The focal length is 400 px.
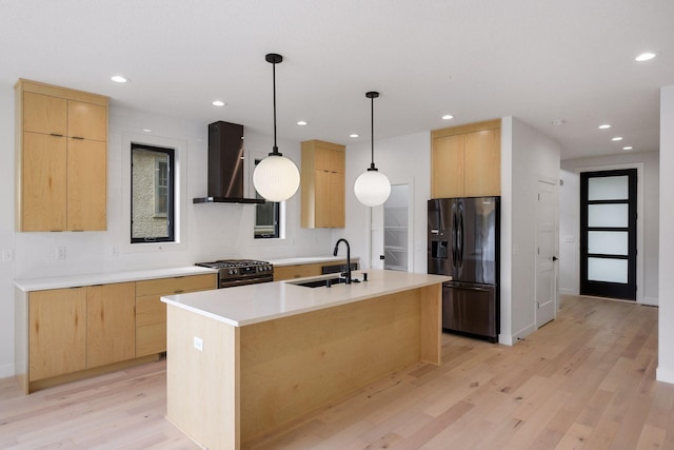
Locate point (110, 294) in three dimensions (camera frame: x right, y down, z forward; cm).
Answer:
(-213, 65, 375)

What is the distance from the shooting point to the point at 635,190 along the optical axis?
7.12m

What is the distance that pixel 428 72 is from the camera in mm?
3334

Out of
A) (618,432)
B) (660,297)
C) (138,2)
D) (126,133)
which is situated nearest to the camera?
(138,2)

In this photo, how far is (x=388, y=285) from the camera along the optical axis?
3393 mm

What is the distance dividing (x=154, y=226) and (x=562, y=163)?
7452 millimetres

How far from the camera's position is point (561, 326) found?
5.61m

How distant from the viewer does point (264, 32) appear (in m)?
2.62

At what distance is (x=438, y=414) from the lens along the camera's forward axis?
2.99 metres

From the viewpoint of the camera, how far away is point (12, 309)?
12.3 feet

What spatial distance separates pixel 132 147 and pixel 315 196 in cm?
259

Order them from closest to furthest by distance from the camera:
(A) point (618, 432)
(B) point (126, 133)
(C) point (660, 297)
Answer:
(A) point (618, 432), (C) point (660, 297), (B) point (126, 133)

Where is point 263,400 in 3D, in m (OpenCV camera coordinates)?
(-0.50, 1.20, 2.72)

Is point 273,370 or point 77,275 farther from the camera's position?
point 77,275

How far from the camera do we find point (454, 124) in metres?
5.11

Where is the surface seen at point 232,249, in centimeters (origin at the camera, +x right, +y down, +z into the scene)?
(-141, 33, 537)

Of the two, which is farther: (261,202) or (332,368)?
(261,202)

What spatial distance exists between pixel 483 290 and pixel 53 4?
15.4ft

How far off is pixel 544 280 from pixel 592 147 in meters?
2.56

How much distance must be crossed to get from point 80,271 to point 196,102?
2.11 metres

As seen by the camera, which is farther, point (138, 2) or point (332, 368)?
point (332, 368)

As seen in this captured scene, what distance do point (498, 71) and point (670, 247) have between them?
226cm

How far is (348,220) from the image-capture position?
6551mm
